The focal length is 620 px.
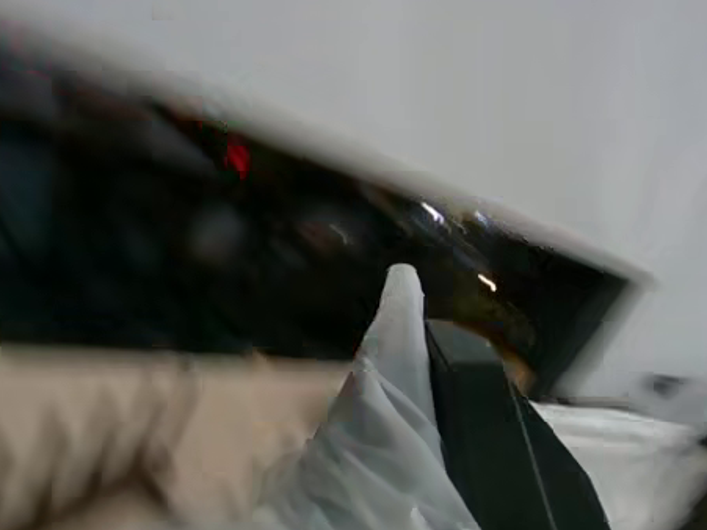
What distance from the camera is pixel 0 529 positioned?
0.34 metres

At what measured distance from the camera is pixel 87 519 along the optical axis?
37.5 centimetres

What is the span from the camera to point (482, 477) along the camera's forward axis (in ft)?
0.22

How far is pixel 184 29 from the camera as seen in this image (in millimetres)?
652

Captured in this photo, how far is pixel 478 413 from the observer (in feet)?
0.23

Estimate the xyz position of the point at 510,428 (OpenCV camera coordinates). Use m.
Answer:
(0.018, 0.019, 0.069)

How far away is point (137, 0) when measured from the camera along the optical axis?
2.007ft

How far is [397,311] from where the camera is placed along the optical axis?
0.302 feet

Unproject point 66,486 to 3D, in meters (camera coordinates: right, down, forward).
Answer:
(-0.185, 0.143, 0.389)

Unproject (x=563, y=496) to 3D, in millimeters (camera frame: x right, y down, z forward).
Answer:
(22, 24, 63)

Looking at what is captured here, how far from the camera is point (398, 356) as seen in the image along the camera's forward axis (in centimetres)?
8.1

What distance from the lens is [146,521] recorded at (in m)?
0.40
